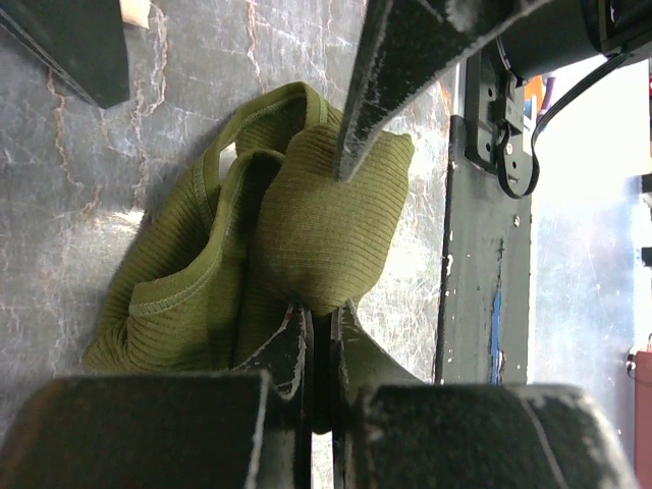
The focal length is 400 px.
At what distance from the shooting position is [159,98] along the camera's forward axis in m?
0.14

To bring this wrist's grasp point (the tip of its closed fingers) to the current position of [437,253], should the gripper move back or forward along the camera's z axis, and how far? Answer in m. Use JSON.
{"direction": "forward", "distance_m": 0.093}

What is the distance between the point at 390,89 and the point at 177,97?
0.322 ft

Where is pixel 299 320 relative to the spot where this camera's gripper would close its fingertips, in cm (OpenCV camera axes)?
(-0.7, 0.1, -4.2)

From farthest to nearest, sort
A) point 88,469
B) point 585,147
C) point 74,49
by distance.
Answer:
point 585,147, point 74,49, point 88,469

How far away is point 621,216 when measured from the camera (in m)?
0.52

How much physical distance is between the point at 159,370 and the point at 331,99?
140 millimetres

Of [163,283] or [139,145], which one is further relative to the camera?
[139,145]

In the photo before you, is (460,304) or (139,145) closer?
(139,145)

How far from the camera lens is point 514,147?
28.1 centimetres

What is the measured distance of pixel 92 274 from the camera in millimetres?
121

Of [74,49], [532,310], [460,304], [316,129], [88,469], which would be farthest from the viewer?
[532,310]

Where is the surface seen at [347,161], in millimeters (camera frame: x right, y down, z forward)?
(4, -22, 105)

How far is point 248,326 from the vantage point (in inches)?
5.14

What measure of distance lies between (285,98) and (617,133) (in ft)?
1.77

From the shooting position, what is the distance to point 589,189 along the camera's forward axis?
1.404 ft

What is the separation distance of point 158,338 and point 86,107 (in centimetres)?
7.5

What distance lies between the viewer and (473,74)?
268 millimetres

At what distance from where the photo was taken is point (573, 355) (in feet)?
1.24

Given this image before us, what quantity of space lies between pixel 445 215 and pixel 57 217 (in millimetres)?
205

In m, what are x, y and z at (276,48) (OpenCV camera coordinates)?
(-0.023, -0.084, 0.169)

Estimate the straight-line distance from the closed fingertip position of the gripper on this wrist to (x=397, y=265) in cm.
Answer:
7.8

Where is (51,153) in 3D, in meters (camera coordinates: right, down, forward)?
(-0.081, -0.027, 0.115)

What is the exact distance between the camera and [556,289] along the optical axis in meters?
0.36

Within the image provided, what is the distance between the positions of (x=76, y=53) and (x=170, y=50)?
0.141ft

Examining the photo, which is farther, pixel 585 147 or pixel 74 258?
pixel 585 147

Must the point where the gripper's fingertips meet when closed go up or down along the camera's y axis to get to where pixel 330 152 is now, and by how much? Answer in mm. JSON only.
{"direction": "up", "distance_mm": 48}
